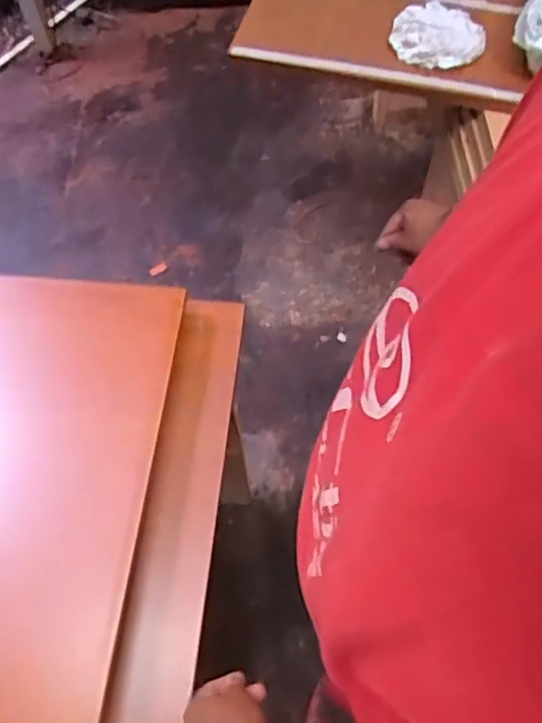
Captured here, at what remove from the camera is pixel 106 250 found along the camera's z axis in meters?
1.812

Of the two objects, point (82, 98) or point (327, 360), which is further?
point (82, 98)

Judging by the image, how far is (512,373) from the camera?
0.256m

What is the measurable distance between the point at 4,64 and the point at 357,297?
151.6cm

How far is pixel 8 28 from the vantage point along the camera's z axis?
235.5 centimetres

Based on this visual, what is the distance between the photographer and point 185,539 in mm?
924

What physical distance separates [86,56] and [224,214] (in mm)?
1007

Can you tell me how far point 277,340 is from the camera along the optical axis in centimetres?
168.8

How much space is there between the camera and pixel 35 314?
1016mm

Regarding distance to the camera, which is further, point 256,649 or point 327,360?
point 327,360

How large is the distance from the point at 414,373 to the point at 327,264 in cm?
147.9

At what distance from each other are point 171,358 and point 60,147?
1318 millimetres

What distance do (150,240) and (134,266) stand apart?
0.097 metres

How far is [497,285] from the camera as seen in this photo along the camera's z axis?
0.282 meters

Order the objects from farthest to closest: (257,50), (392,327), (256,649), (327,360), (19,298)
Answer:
1. (327,360)
2. (256,649)
3. (257,50)
4. (19,298)
5. (392,327)

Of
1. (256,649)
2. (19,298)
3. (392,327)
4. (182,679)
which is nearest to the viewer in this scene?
(392,327)

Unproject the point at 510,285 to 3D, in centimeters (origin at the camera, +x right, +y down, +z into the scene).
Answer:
(10.1, -3.2, 27.5)

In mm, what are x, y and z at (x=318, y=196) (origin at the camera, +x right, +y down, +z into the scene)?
(141, -483, 1923)

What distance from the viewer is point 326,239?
1.843 metres

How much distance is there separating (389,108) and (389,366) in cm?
176.7

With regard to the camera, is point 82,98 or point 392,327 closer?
point 392,327

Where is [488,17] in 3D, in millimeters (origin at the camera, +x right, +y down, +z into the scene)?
(385, -608, 1166)

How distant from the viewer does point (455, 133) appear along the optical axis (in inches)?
45.30
